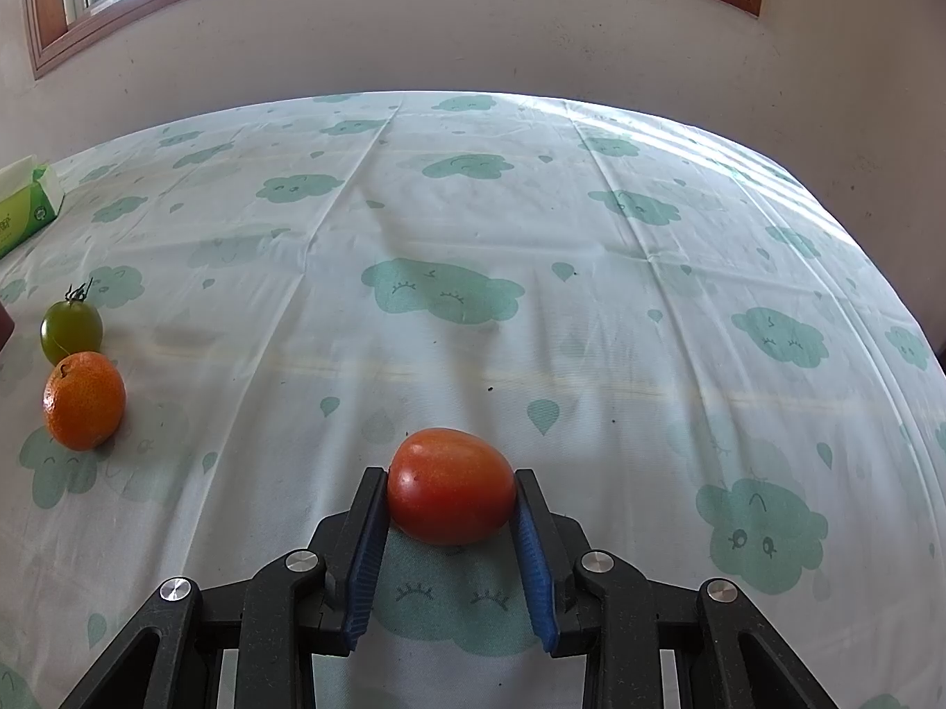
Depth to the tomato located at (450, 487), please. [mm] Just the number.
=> 102
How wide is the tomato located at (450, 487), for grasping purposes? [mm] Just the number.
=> 33
